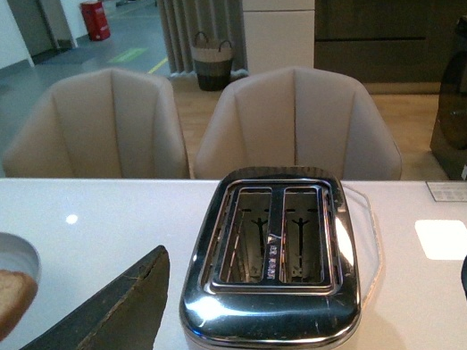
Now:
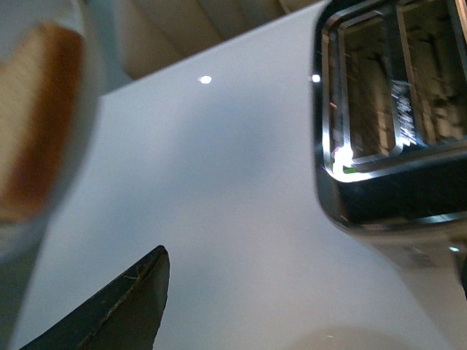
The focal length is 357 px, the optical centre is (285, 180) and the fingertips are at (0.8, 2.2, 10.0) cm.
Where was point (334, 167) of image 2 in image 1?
[203, 282]
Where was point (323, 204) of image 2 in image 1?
[185, 311]
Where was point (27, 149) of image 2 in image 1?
out of view
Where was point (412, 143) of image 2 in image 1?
[272, 277]
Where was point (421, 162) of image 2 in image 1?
[275, 293]
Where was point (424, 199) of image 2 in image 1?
[270, 323]
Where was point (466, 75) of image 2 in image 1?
[321, 244]
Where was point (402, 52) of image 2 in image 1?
[281, 217]
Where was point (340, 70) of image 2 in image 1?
[231, 216]
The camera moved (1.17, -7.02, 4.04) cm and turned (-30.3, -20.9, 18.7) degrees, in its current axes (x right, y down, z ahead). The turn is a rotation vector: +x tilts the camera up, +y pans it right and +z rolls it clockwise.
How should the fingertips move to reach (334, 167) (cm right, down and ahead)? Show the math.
Match in image 1: (203, 282)
Lens distortion: small
Corrected for the turn = (203, 282) rotated by (30.3, 20.9, -18.7) degrees = (341, 89)
Parallax in y = 89 - 167 = -78 px
Pixels from centre = 89 - 180 = -91 px
Depth = (focal length · move down - pixels from centre · move ahead) / parallax = (357 · (-7.02) - (-91) · 4.04) / (-78) = (-2506.14 - (-367.64)) / (-78) = -2138.5 / (-78) = 27.4 cm
Right of the camera = (x - centre x) · depth / focal length = (334 - 285) · 27.4 / 357 = 3.8 cm
Down from the camera = (y - centre y) · depth / focal length = (167 - 180) · 27.4 / 357 = -1.0 cm
From the fingertips = (right, down, depth) - fingertips = (3.8, -1.0, 27.4) - (0.8, 2.2, 10.0) = (3.0, -3.2, 17.4) cm
Between the fingers? no
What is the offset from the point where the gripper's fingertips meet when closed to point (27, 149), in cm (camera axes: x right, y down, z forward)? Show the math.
Match in image 1: out of view, so can't triangulate
Depth ≈ 18.1 cm
Right of the camera ≈ -13.3 cm
Down from the camera ≈ -1.6 cm
From the fingertips = (right, down, depth) - fingertips = (-13.3, -1.6, 18.1) - (0.8, 2.2, 10.0) = (-14.1, -3.8, 8.1) cm
Between the fingers? no
